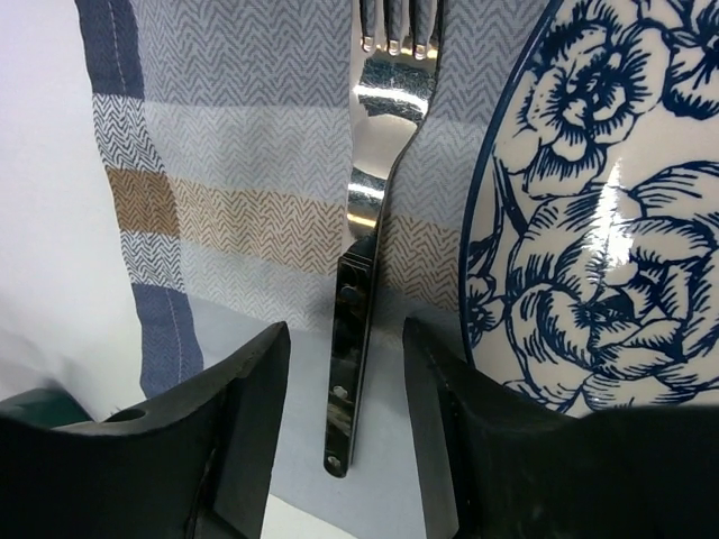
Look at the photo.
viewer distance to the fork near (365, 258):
135 mm.
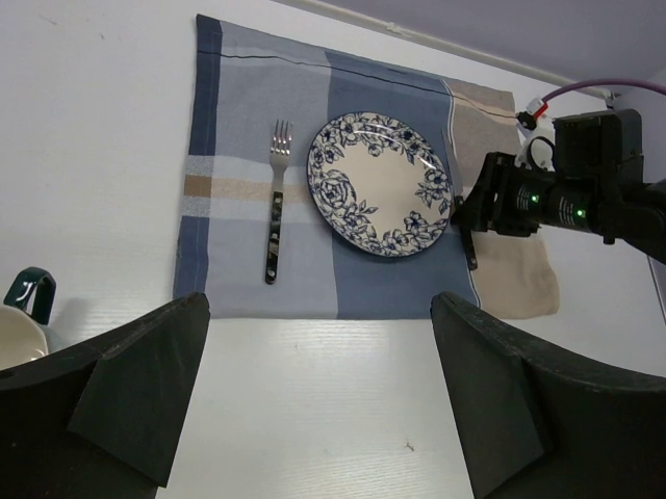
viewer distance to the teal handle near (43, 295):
327 mm.
